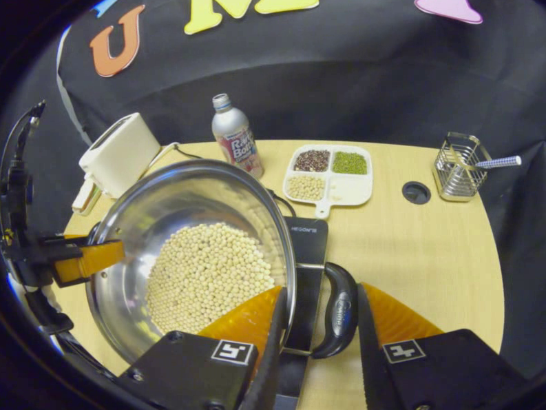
1. Checking: how far is the surface at <189, 73> from my camera right now?
49.6 cm.
2. camera to the surface at <387, 297> distance pls
10.6 cm.
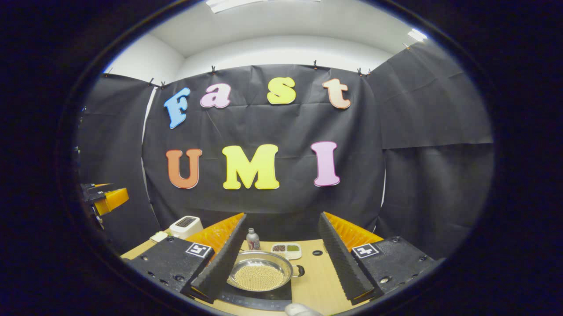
3. Checking: how far is the surface at <292, 156> from my camera right now?
86.1 cm.
4. camera to the surface at <228, 163> distance pls
85.8 cm.
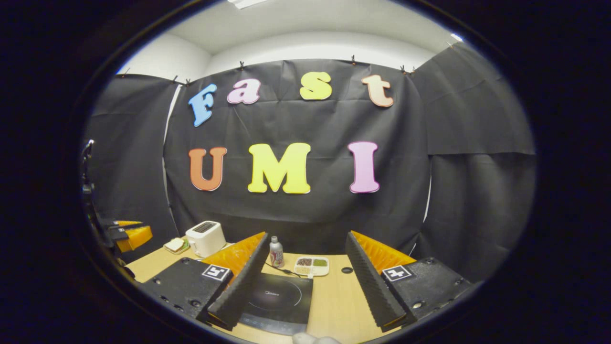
5. Checking: how far is the surface at <333, 119> from my camera right now?
82.6 cm.
6. camera to the surface at <416, 95> distance pls
73.0 cm.
